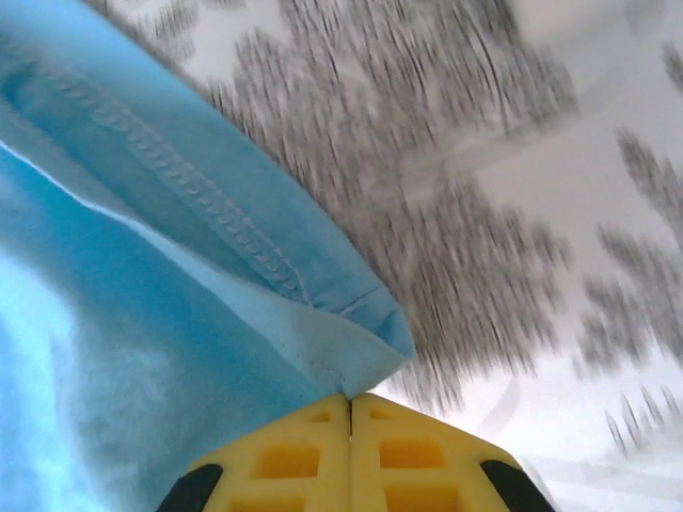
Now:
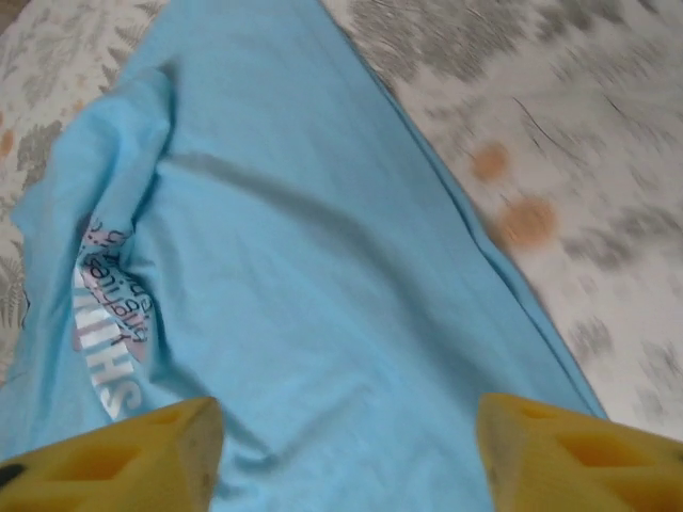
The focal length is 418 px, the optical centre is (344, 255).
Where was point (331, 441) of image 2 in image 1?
out of view
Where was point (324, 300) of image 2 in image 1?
out of view
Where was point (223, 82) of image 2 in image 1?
out of view
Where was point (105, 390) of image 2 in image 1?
out of view
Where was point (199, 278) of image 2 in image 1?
out of view
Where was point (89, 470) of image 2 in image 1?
on the gripper
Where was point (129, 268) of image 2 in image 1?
out of view
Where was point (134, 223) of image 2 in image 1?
out of view
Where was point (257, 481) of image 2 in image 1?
out of view
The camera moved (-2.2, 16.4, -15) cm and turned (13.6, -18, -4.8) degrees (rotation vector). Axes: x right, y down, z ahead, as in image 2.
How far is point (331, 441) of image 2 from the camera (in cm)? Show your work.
In image 1: out of view, so can't triangulate
Depth ≈ 25.6 cm
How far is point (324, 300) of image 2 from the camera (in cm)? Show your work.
In image 1: out of view, so can't triangulate
Depth ≈ 26.6 cm
